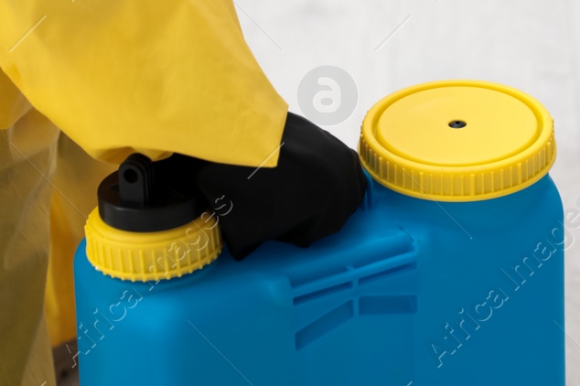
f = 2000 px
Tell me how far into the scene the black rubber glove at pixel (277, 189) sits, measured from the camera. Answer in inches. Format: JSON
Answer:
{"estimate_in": 45.4}
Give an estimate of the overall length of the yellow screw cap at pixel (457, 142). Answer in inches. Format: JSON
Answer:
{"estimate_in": 4.7}
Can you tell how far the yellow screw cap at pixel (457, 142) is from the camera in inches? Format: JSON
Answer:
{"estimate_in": 48.4}
